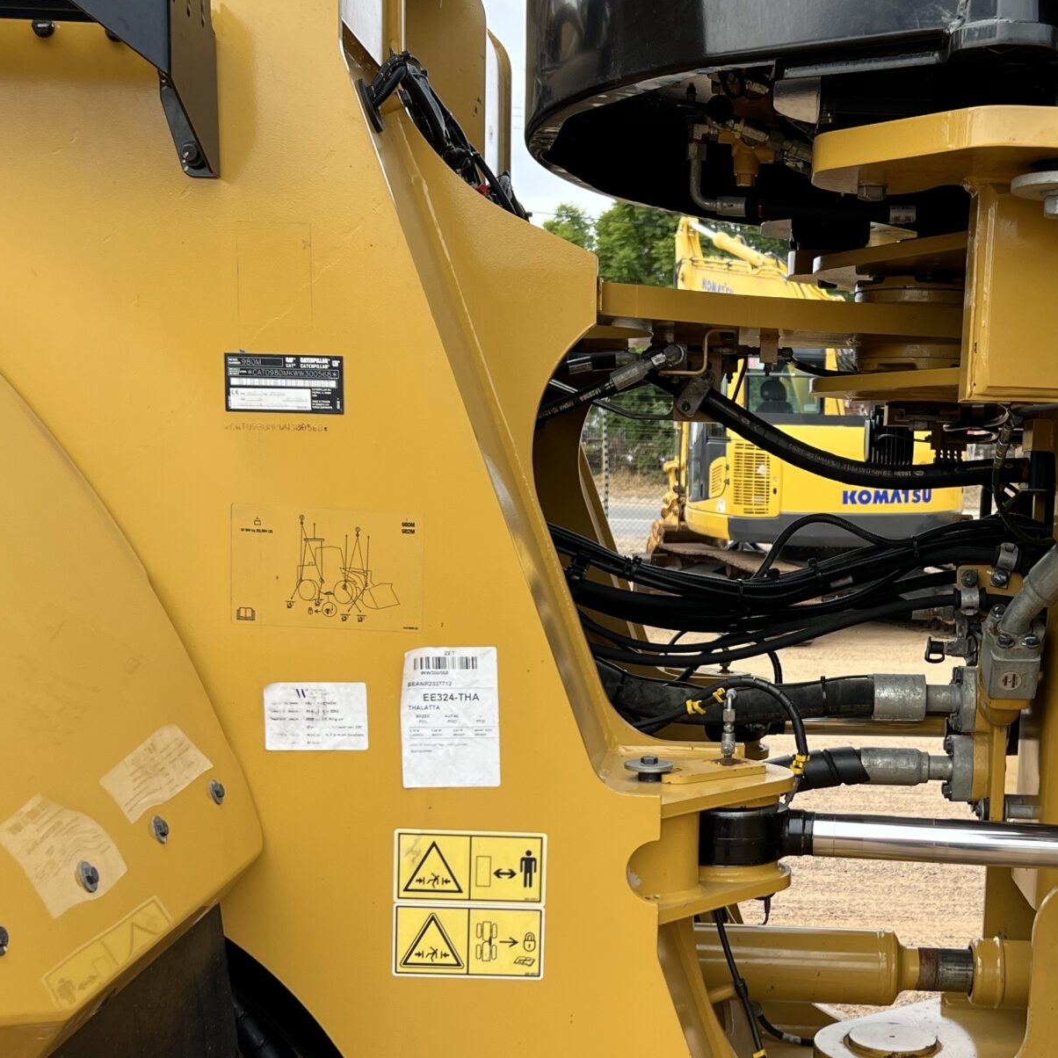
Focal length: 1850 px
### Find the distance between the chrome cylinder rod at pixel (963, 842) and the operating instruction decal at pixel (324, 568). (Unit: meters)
0.88 m.

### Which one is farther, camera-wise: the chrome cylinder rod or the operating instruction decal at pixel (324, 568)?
The chrome cylinder rod.

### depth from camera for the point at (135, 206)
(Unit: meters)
1.69 m.

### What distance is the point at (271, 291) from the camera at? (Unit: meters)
1.72 m.

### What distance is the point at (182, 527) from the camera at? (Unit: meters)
1.74 m.

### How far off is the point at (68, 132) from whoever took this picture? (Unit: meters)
1.67 m.

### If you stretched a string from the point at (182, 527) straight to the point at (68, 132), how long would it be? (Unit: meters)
0.37 m.

